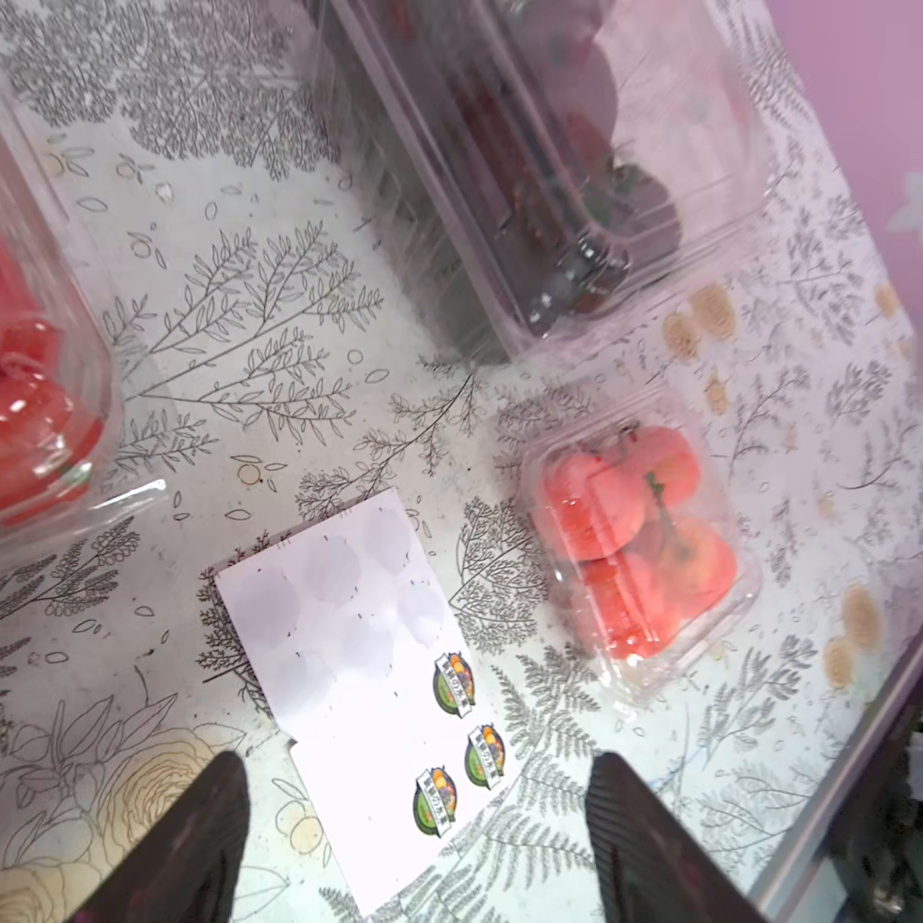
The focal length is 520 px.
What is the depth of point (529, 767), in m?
0.202
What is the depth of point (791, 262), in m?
0.361
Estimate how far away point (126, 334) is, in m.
0.169
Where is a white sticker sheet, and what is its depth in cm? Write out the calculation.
Location: (343, 639)
Endpoints: (308, 527), (448, 844)
Apparent size = √((448 − 308)² + (844 − 527)²) = 347 px
True size ≈ 11.6 cm
Depth = focal length × true size / apparent size = 520 × 11.6 / 347 = 17.4 cm
